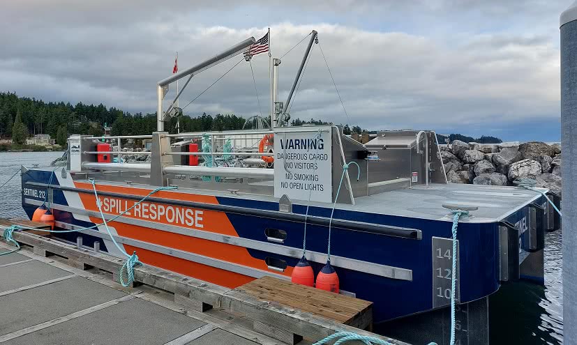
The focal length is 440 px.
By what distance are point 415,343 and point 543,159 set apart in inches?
541

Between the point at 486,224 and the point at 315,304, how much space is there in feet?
4.74

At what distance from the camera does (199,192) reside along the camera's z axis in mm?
5398

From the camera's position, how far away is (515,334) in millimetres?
4703

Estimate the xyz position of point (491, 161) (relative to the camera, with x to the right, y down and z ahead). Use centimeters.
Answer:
(766, -42, 1644)

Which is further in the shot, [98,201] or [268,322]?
[98,201]

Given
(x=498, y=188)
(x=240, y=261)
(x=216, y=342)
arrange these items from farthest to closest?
(x=498, y=188)
(x=240, y=261)
(x=216, y=342)

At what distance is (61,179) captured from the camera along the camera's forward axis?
297 inches

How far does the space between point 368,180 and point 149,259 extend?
324cm

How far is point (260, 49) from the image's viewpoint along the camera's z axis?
10.1 metres

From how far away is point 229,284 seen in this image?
499 cm

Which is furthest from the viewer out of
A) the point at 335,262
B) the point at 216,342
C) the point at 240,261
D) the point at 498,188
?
the point at 498,188

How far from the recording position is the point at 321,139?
427 centimetres

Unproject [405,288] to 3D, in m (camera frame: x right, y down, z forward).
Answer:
(0.96, 0.95, 3.57)

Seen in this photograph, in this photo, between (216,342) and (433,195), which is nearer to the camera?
(216,342)

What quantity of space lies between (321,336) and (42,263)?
390 centimetres

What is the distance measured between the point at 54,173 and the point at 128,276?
14.4 feet

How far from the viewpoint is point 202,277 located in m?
5.30

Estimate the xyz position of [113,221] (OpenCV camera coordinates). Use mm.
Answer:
(-2620, 741, 6520)

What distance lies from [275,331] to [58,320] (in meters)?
1.80

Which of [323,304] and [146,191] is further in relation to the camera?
[146,191]

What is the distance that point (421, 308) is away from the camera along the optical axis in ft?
11.5

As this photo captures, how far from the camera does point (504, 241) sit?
11.2 feet
